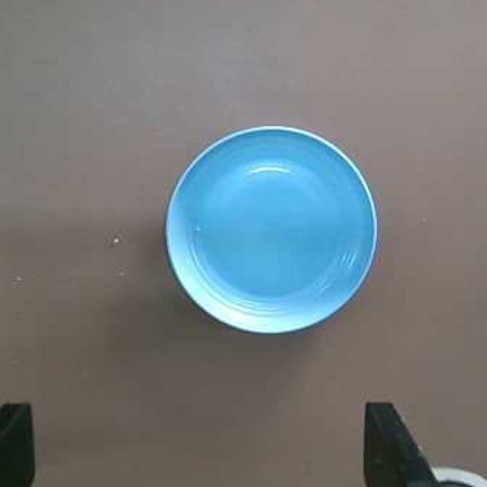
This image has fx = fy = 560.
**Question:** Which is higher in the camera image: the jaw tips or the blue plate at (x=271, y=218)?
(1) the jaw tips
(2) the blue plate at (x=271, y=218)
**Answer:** 2

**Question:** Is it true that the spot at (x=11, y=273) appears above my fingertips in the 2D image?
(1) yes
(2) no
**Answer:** 1

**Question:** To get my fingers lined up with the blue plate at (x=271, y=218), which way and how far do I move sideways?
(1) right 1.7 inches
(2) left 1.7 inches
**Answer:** 1

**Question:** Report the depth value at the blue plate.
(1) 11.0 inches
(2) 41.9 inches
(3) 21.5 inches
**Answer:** 3

